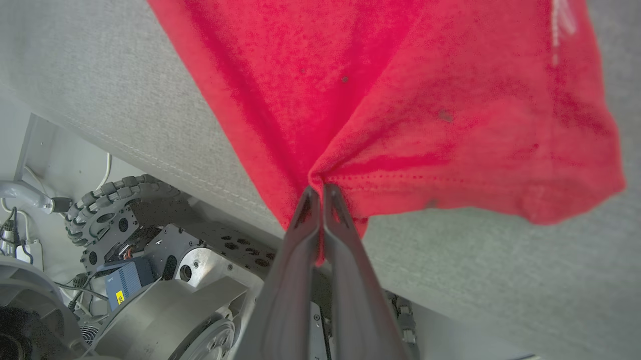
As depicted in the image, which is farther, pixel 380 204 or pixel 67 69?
pixel 67 69

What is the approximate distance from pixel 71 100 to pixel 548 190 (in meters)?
0.311

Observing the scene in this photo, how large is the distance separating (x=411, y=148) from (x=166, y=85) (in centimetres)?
15.1

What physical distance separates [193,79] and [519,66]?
15.8cm

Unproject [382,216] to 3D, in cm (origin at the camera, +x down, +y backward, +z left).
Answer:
(1.9, -12.1, -3.1)

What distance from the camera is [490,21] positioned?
84 millimetres

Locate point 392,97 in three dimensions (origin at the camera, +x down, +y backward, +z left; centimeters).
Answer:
(-3.2, -9.8, -2.9)

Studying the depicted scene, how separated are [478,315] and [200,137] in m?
0.179

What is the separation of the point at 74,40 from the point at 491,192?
0.950 ft

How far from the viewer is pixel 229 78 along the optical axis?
13.0cm

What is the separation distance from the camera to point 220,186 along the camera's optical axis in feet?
0.516

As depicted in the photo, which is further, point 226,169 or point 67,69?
point 67,69

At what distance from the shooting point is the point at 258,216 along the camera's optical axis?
0.492 feet

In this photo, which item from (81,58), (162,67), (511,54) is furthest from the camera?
(81,58)

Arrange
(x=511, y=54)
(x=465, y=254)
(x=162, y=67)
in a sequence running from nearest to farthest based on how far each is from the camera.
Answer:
(x=511, y=54) → (x=465, y=254) → (x=162, y=67)

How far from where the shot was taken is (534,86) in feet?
0.279

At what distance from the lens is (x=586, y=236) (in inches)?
3.59

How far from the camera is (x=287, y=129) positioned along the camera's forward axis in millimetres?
125

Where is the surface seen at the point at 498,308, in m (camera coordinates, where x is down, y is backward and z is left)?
(0.060, -0.109, -0.082)

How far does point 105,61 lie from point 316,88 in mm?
163

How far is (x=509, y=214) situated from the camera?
10.1 centimetres

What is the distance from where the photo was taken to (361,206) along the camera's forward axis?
11.0cm

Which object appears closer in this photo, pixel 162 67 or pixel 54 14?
pixel 162 67
